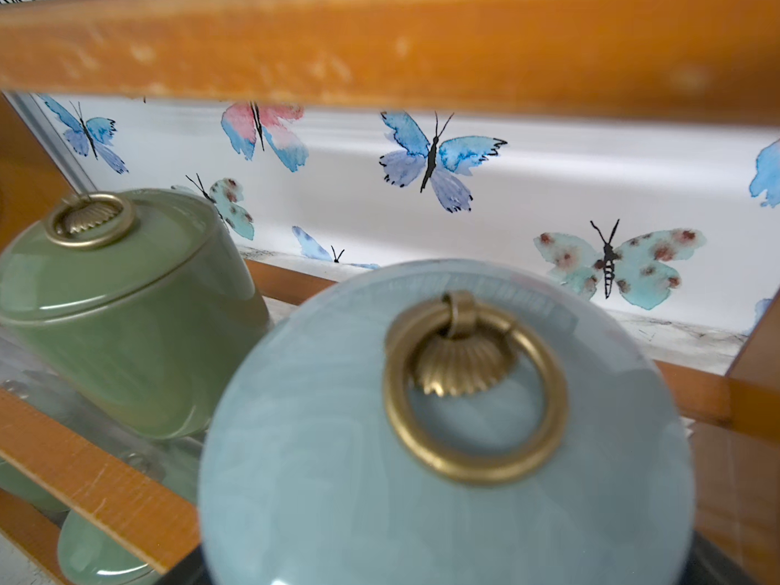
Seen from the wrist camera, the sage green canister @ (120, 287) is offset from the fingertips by 4 inches to the left.
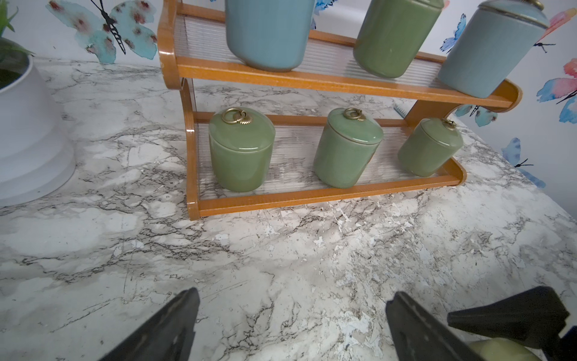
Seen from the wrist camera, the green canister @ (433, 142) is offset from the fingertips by 9 inches to the right.
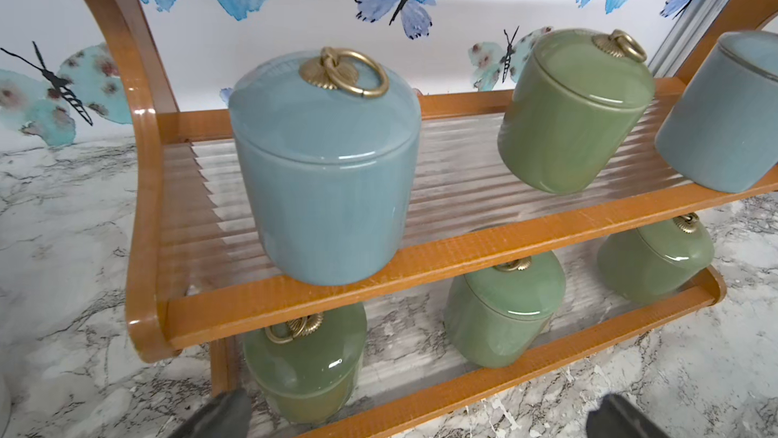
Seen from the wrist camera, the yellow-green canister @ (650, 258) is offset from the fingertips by 8 inches to the right.
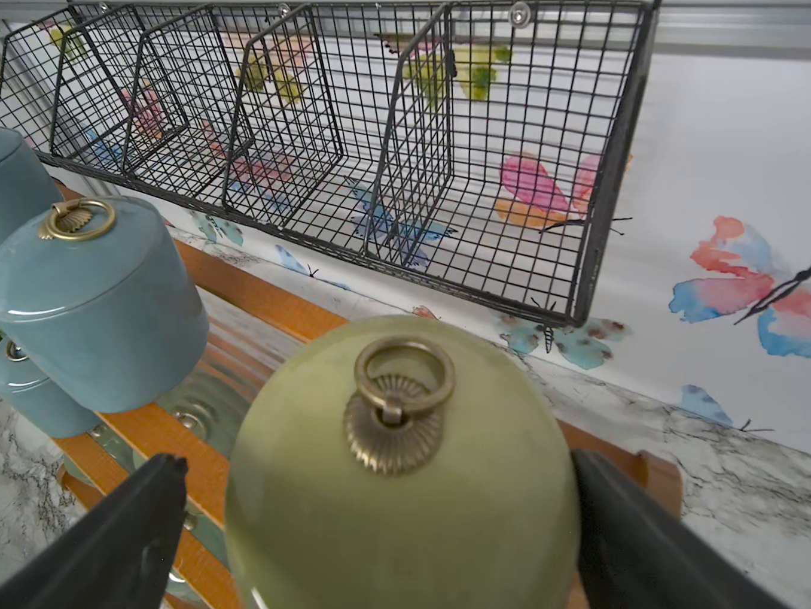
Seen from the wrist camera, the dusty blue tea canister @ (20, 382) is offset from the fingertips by 10 inches to the left.
